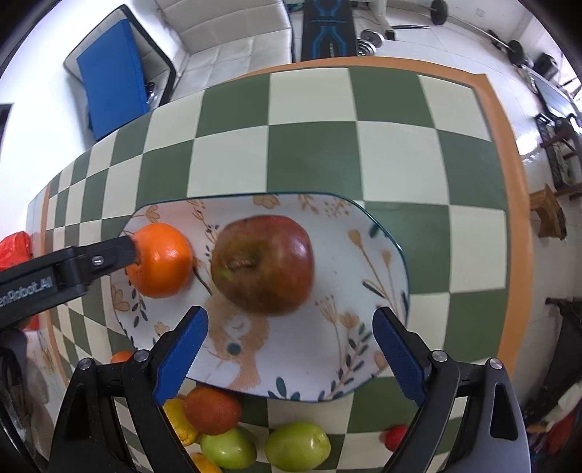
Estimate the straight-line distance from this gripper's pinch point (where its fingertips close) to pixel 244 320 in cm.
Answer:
6.3

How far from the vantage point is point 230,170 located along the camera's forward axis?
0.187 metres

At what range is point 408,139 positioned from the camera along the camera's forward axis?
159mm

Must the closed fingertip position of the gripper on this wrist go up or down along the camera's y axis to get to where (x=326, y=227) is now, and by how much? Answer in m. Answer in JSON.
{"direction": "up", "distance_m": 0.050}

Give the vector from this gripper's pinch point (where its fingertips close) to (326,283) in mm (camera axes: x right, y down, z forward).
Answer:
(27, -9, 33)

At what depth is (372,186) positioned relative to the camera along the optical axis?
0.543 ft

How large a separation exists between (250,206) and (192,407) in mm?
175

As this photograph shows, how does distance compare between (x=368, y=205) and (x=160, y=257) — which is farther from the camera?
(x=368, y=205)

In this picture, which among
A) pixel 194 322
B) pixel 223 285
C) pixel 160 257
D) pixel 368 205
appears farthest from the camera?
pixel 368 205

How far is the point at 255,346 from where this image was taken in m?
0.171

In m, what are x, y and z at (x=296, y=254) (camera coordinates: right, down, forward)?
(0.004, 0.004, 0.117)

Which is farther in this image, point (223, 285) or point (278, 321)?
point (278, 321)

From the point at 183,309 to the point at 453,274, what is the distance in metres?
0.239

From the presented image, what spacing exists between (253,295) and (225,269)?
0.021 meters

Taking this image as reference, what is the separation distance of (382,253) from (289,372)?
0.116m

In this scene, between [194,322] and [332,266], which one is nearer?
[194,322]

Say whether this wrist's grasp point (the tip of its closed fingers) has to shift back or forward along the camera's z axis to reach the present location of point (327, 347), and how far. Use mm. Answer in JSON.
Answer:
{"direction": "forward", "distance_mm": 31}

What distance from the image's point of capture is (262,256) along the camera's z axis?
116mm

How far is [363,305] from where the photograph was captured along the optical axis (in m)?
0.154

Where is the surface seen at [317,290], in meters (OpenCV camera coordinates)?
(0.021, 0.033, 0.164)

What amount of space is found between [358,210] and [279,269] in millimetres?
66

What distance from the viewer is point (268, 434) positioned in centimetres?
17.5

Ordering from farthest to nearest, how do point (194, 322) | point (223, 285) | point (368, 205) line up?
point (368, 205), point (223, 285), point (194, 322)

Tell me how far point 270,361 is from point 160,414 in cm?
13.3

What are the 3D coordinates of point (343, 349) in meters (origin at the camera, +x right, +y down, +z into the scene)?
(0.042, 0.079, 0.156)

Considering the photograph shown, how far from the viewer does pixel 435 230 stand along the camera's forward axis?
0.508ft

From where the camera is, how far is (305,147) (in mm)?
176
